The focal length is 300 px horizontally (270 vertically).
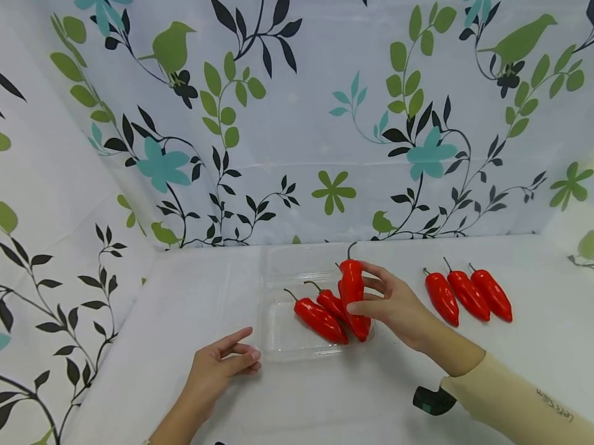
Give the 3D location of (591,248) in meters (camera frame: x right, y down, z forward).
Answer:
(0.657, 0.064, 0.613)

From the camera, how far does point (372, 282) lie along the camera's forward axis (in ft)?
1.563

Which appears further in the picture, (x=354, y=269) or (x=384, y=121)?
(x=384, y=121)

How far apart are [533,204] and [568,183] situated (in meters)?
0.085

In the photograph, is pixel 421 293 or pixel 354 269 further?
pixel 421 293

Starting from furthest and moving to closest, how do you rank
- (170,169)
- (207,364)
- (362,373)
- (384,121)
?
(170,169)
(384,121)
(362,373)
(207,364)

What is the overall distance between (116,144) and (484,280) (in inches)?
31.87

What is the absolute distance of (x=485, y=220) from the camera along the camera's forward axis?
0.728 m

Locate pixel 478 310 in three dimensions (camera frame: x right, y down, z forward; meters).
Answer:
(0.353, 0.191, 0.553)

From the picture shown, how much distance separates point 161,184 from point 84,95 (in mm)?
208

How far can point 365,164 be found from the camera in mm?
624

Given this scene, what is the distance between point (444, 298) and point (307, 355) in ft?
0.966

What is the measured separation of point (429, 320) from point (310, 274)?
370 mm

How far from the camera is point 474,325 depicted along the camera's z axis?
0.551 m

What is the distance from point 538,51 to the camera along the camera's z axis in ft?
1.546

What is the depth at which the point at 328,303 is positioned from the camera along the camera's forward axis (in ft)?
1.858

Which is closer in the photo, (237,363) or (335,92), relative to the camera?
(237,363)

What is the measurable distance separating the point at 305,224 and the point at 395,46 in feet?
1.475

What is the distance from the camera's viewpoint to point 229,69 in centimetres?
51.8

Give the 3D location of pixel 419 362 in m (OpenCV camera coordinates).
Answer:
(0.214, 0.269, 0.502)

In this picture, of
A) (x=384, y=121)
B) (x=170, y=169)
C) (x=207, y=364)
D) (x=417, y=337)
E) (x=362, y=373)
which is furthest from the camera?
(x=170, y=169)

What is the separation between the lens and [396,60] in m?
0.487

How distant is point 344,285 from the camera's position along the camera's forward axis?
44.6 centimetres
